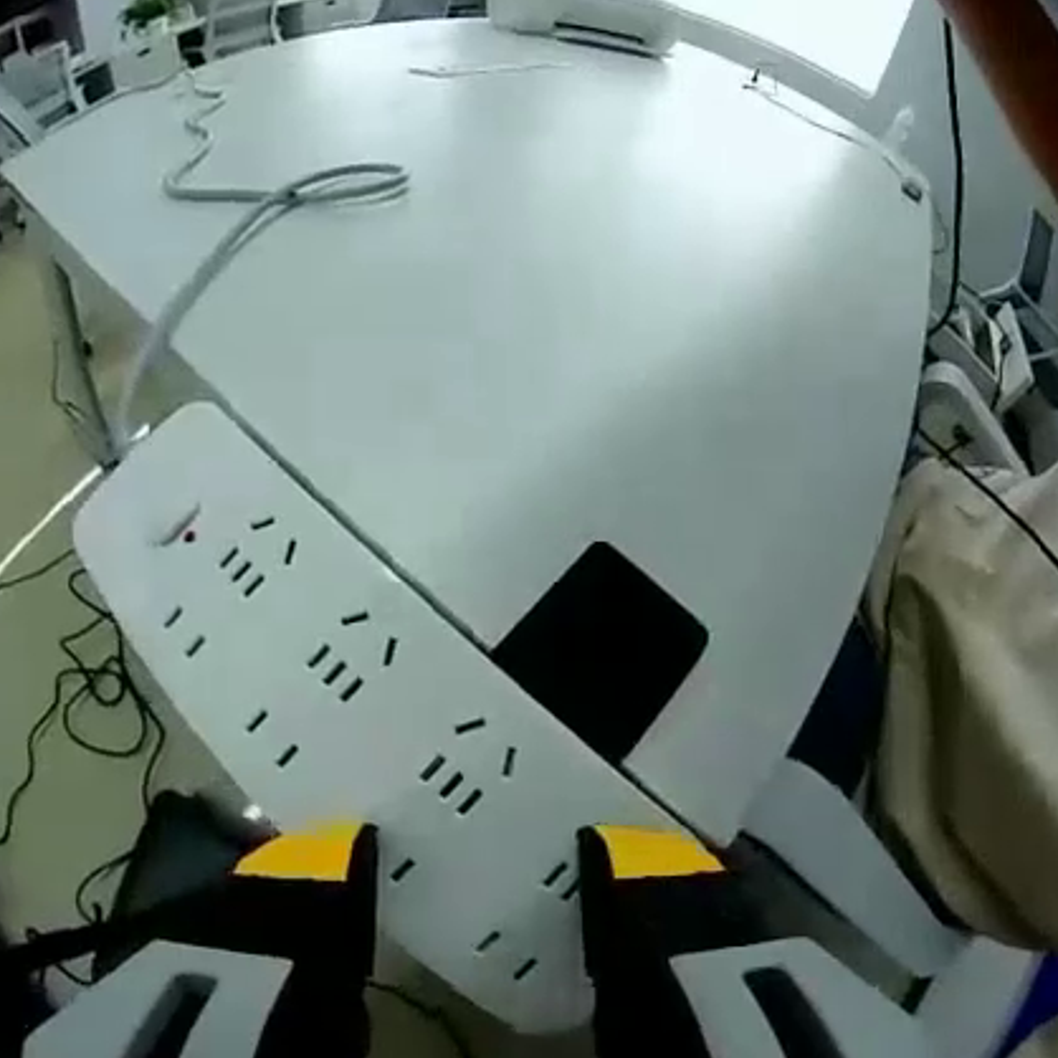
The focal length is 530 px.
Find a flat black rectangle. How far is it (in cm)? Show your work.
Location: (598, 646)
Endpoints: (543, 595), (666, 701)
Span in the image = √((666 - 543)² + (701 - 595)²) = 162 px
Physical span ≈ 5.0 cm
Depth = focal length × physical span / span in the image = 530 × 5.0 / 162 = 16.4 cm
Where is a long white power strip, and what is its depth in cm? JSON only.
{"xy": [342, 694], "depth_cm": 13.4}
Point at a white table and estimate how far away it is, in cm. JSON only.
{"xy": [636, 304], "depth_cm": 22.2}
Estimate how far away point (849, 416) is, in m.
0.210
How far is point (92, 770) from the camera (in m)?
0.773
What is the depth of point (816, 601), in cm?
16.7
